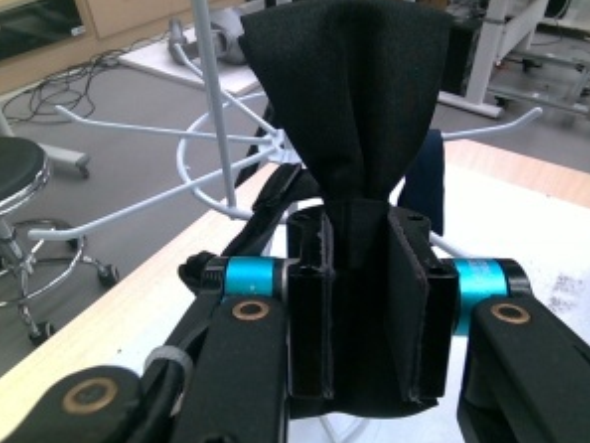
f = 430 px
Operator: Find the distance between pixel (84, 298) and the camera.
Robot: 3.9 ft
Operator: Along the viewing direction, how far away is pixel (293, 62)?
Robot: 0.3 ft
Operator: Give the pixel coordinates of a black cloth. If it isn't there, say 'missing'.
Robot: (348, 112)
